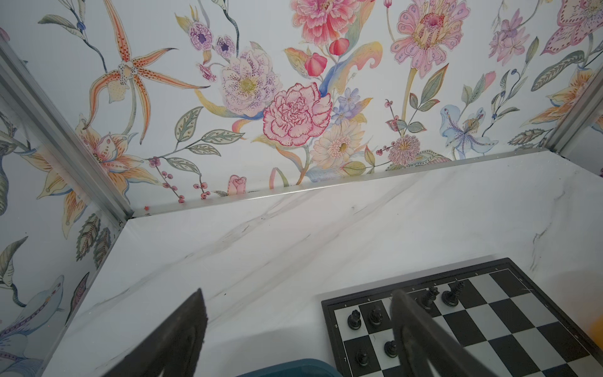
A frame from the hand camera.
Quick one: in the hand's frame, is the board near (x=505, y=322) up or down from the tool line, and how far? 7.6 inches down.
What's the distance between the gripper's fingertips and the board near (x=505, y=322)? 14.0 inches.
